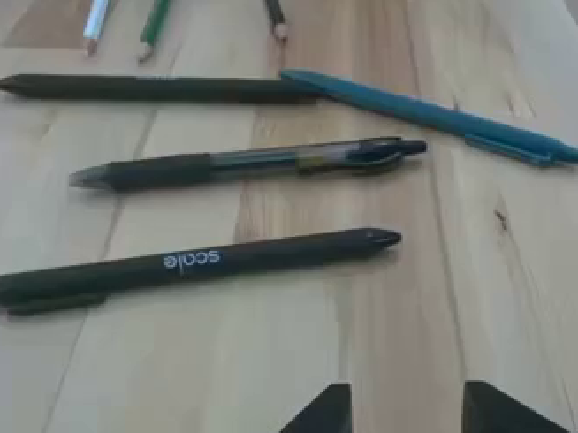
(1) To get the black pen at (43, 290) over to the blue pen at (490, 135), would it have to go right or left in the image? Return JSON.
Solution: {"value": "right"}
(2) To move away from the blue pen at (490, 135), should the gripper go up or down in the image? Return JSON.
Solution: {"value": "down"}
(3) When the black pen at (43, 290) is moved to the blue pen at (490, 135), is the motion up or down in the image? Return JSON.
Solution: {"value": "up"}
